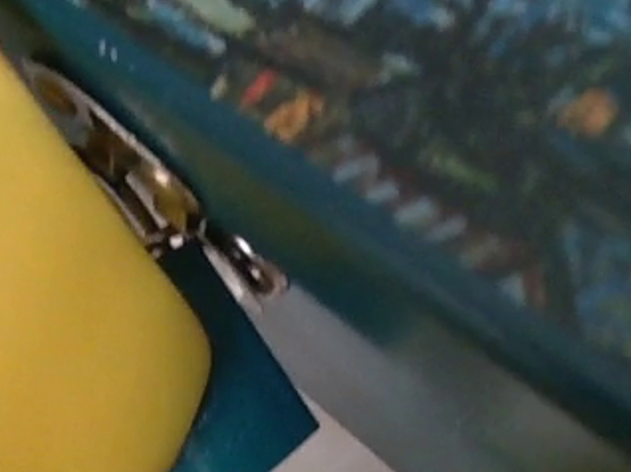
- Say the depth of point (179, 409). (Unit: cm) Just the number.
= 7.8
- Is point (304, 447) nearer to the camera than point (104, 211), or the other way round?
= point (104, 211)
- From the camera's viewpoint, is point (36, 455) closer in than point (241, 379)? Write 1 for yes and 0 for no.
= 1
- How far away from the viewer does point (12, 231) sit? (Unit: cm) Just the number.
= 5.5
